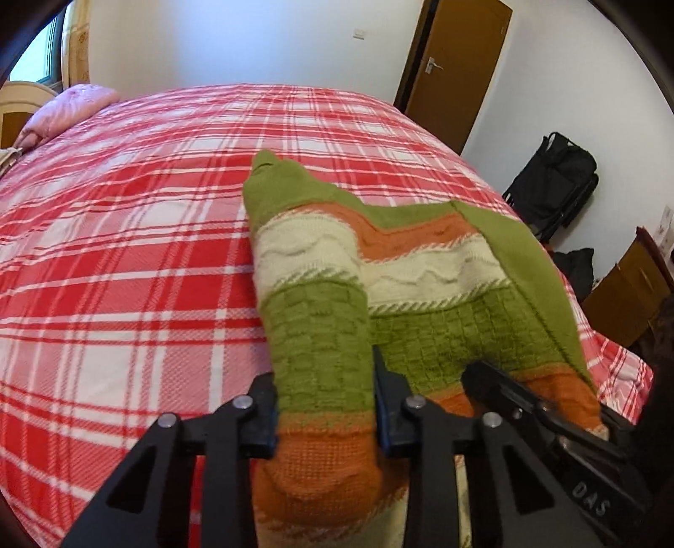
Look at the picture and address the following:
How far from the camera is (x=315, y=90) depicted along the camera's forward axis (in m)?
0.757

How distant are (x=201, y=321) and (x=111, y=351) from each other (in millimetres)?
69

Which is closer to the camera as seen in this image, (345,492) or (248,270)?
(345,492)

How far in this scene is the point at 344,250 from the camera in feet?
0.381

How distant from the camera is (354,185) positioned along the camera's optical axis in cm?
28.7

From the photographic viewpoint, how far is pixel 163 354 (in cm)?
12.9

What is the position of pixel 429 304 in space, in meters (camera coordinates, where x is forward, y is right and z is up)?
(0.127, 0.052, -0.009)

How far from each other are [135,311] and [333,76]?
2.133m

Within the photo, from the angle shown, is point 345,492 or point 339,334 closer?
point 345,492

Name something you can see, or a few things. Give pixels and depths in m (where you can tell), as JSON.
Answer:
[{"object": "brown cabinet", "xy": [627, 291]}, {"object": "black bag", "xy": [556, 177]}, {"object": "pink pillow", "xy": [72, 110]}, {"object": "red plaid bed", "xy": [127, 253], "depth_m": 0.168}, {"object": "small knitted sweater", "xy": [379, 270], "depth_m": 0.139}, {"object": "brown door", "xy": [455, 68]}]

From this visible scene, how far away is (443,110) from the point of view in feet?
5.560

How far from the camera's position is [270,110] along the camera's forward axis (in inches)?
19.07

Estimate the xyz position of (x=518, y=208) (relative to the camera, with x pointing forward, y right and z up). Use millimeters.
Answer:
(1415, 1352, 562)

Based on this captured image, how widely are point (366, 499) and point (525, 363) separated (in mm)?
98

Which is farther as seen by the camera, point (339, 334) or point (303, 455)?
point (339, 334)

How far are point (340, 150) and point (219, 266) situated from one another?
0.917ft

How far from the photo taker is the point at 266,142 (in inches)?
13.09

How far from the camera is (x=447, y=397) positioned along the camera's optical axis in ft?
0.358
